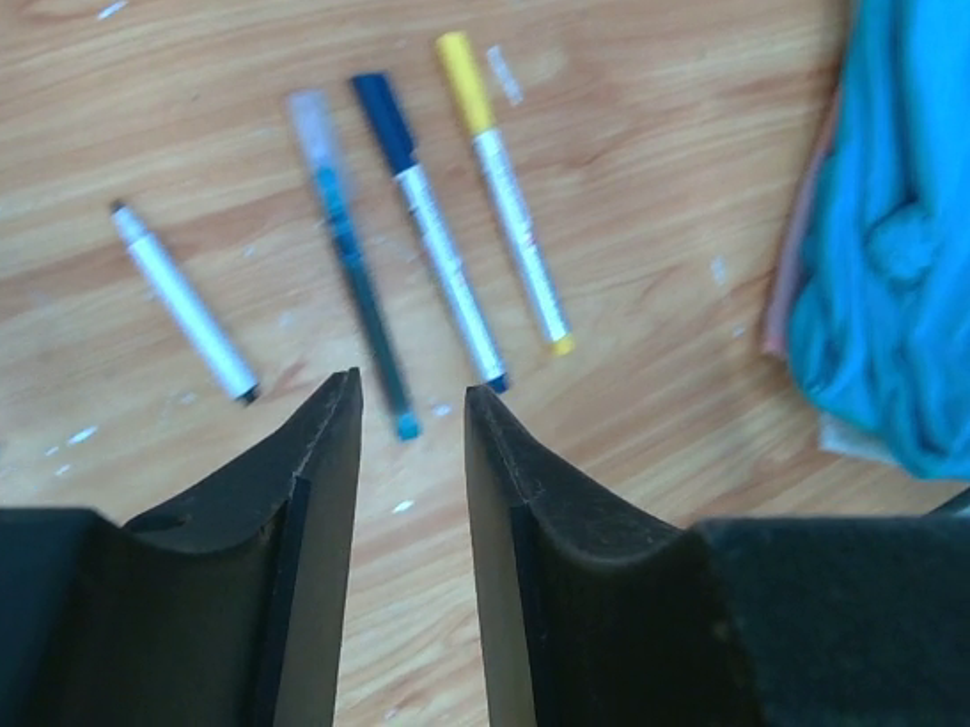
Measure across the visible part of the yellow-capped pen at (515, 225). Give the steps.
Physical size: about 14.0 cm
Edge pixels: (449, 35), (560, 353)
Apparent size = sqrt((560 - 449)^2 + (353 - 35)^2) = 337 px
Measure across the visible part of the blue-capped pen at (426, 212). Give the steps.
Physical size: about 13.8 cm
Edge pixels: (367, 74), (504, 390)
Apparent size = sqrt((504 - 367)^2 + (390 - 74)^2) = 344 px
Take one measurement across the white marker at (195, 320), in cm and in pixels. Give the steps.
Physical size: about 8.6 cm
Edge pixels: (114, 205), (253, 402)
Apparent size = sqrt((253 - 114)^2 + (402 - 205)^2) = 241 px
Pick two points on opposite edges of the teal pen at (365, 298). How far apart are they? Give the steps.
Physical size: about 14.2 cm
Edge pixels: (302, 90), (408, 438)
Apparent size = sqrt((408 - 302)^2 + (438 - 90)^2) = 364 px
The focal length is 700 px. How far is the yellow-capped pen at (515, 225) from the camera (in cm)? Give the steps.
Depth = focal length * physical size / apparent size = 700 * 14.0 / 337 = 29.1 cm
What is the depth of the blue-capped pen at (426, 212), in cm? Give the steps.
Depth = focal length * physical size / apparent size = 700 * 13.8 / 344 = 28.1 cm
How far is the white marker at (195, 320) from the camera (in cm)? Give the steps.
Depth = focal length * physical size / apparent size = 700 * 8.6 / 241 = 25.0 cm
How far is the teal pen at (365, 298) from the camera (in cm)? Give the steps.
Depth = focal length * physical size / apparent size = 700 * 14.2 / 364 = 27.3 cm
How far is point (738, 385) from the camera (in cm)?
34.3
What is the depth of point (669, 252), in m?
0.328
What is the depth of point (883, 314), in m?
0.335
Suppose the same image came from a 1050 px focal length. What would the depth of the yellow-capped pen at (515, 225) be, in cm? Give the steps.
Depth = focal length * physical size / apparent size = 1050 * 14.0 / 337 = 43.6 cm
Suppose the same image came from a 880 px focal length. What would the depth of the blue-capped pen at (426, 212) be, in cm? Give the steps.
Depth = focal length * physical size / apparent size = 880 * 13.8 / 344 = 35.3 cm
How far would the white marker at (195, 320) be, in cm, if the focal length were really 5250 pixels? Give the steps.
Depth = focal length * physical size / apparent size = 5250 * 8.6 / 241 = 187.3 cm
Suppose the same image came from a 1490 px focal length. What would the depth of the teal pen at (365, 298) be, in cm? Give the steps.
Depth = focal length * physical size / apparent size = 1490 * 14.2 / 364 = 58.1 cm
